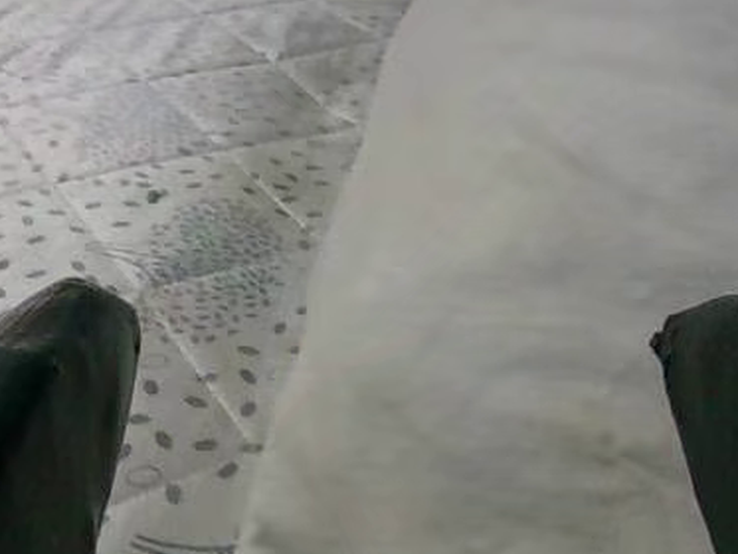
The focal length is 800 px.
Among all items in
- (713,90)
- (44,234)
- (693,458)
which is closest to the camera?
(693,458)

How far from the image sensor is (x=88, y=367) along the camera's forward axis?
0.264 ft

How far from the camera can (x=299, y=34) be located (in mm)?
617

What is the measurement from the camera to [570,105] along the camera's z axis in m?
0.212

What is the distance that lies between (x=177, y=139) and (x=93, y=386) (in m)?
0.407

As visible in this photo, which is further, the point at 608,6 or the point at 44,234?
the point at 44,234

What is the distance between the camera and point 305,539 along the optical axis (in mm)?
185

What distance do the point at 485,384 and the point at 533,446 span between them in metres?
0.016

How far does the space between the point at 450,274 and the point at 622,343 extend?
4.2cm

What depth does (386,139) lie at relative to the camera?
0.263 m

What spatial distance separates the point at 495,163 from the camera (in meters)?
0.209

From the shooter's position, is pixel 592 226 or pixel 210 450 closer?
pixel 592 226

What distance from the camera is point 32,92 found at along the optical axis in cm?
50.3

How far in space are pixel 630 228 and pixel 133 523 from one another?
180 millimetres

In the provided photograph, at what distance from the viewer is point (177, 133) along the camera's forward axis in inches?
18.76

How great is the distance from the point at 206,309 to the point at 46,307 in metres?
0.264

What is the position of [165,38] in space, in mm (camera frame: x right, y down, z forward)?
(-150, -176, 592)

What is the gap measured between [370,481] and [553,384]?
0.045 metres

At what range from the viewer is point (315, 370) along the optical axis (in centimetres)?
20.4

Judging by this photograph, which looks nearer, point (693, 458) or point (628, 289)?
point (693, 458)

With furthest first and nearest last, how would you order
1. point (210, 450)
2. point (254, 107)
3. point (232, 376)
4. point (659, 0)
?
point (254, 107) > point (232, 376) > point (210, 450) > point (659, 0)

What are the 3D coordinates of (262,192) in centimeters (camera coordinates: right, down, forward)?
(-5.7, -4.5, 43.3)

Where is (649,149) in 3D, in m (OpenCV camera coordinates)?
(0.065, -0.030, 0.191)
